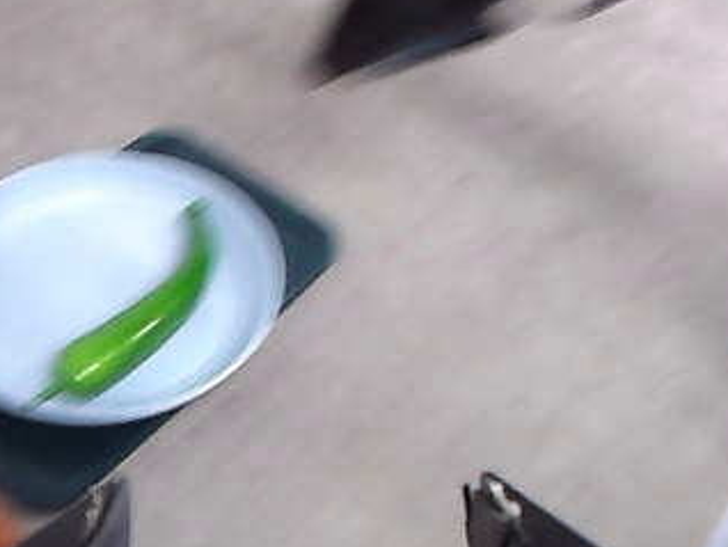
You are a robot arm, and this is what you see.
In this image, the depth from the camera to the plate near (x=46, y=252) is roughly 63.1 cm.
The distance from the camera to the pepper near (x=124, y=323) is 58.8 cm.
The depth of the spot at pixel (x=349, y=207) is 69.9 cm.
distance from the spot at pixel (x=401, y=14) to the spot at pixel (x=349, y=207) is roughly 26.9 cm
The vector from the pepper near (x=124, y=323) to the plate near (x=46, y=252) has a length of 8.3 cm.
